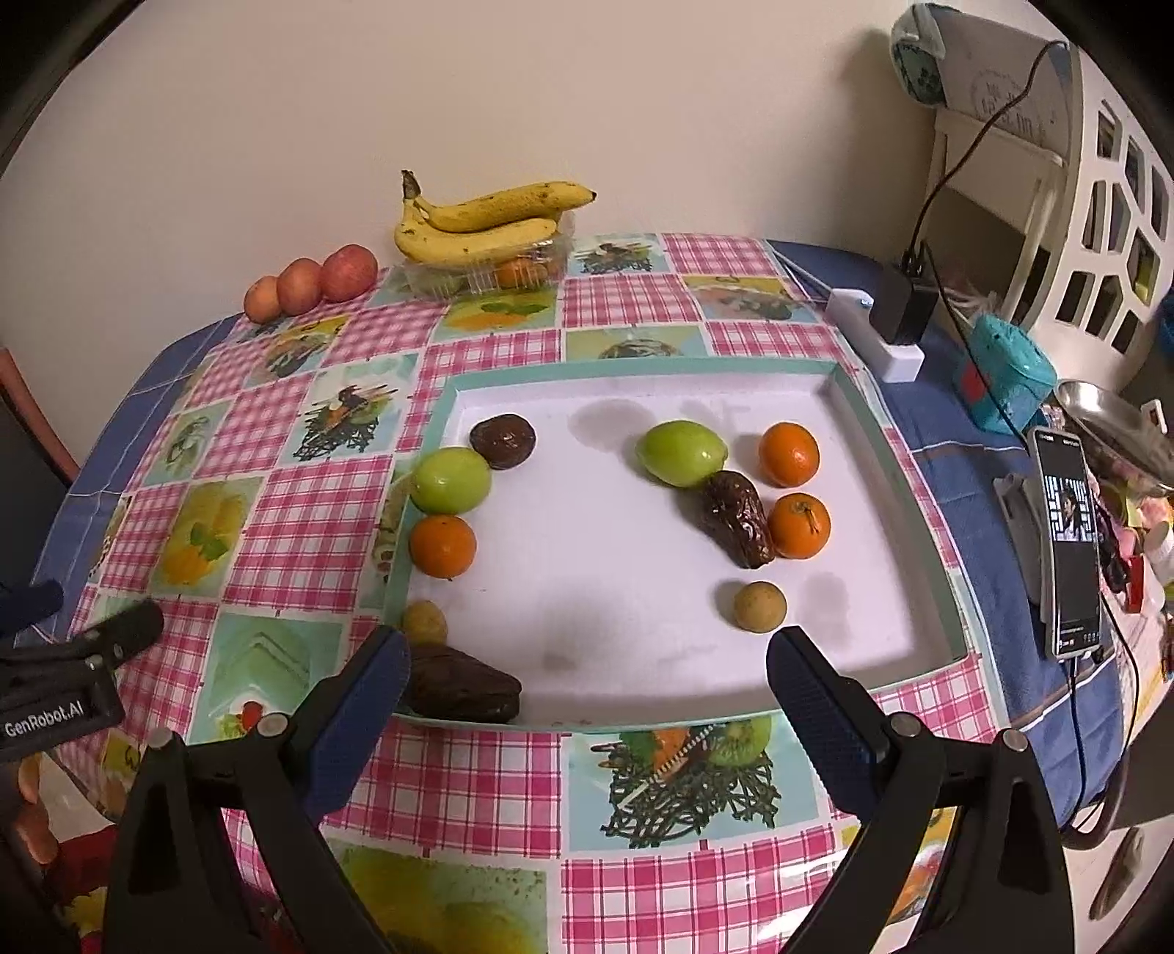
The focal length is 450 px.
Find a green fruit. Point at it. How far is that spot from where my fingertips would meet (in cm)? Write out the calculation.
Where the fingertips would meet: at (589, 628), depth ~ 12.9 cm
Green fruit: at (679, 452), depth ~ 24.6 cm
Ahead = object depth - fingertip depth = 24.6 - 12.9 = 11.7 cm
Right of the fingertips ~ 5.1 cm
Down from the fingertips ~ -6.5 cm
Distance = sqrt(ahead**2 + right**2 + down**2) = sqrt(11.7**2 + 5.1**2 + (-6.5)**2) = 14.3 cm
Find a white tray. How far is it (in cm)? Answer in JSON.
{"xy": [593, 591], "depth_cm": 23.4}
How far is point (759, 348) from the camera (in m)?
0.34
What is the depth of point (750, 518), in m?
0.22
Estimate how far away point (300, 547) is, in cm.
26.5
